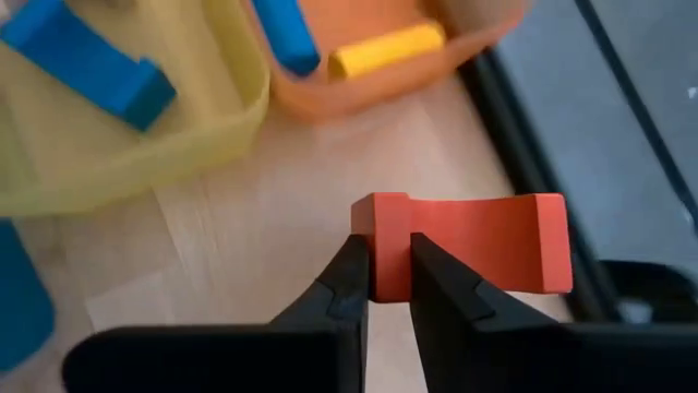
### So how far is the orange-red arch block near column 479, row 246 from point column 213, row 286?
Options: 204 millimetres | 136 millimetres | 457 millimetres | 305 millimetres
136 millimetres

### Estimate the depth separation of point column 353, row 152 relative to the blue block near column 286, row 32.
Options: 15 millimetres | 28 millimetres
28 millimetres

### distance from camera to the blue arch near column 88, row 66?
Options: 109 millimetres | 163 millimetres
163 millimetres

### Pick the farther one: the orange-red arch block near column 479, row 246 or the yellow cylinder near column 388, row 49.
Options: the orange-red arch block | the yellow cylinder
the yellow cylinder

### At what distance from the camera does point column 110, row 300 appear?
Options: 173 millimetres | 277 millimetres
173 millimetres

